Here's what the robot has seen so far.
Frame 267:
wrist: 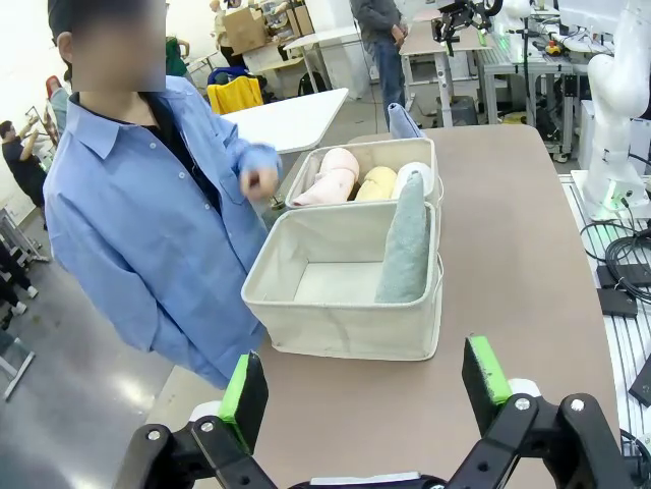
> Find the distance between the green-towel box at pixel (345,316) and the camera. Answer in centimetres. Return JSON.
{"value_cm": 49.3}
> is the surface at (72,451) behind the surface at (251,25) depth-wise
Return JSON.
{"value": false}
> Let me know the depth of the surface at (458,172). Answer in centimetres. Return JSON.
{"value_cm": 86.1}
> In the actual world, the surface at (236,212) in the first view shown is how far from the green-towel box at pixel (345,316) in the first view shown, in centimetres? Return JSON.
{"value_cm": 37.8}
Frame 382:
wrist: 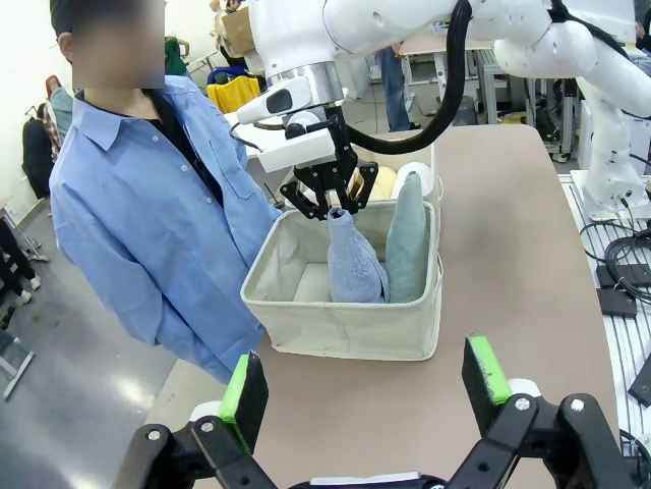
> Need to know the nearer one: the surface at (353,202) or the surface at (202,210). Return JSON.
{"value": "surface at (353,202)"}
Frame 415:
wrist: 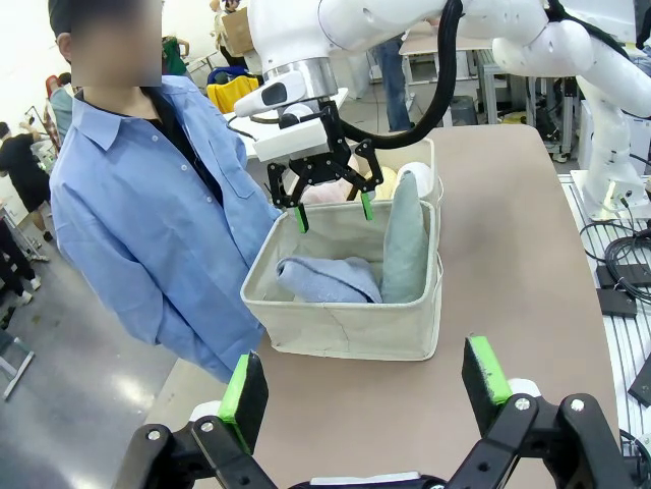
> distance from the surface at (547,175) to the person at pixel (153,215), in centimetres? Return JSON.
{"value_cm": 86.3}
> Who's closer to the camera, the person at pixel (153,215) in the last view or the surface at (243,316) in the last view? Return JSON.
{"value": "person at pixel (153,215) in the last view"}
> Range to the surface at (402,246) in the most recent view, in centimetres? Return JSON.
{"value_cm": 53.6}
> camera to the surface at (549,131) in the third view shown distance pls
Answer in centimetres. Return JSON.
{"value_cm": 230.9}
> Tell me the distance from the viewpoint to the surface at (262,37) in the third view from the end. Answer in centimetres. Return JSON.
{"value_cm": 342.8}
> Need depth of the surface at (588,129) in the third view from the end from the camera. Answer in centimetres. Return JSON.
{"value_cm": 174.7}
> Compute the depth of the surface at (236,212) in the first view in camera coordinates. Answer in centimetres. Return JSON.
{"value_cm": 75.7}
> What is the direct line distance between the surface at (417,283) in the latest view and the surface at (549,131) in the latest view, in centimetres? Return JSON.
{"value_cm": 253.4}
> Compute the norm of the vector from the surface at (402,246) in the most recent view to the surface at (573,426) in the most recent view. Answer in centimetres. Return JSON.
{"value_cm": 47.1}
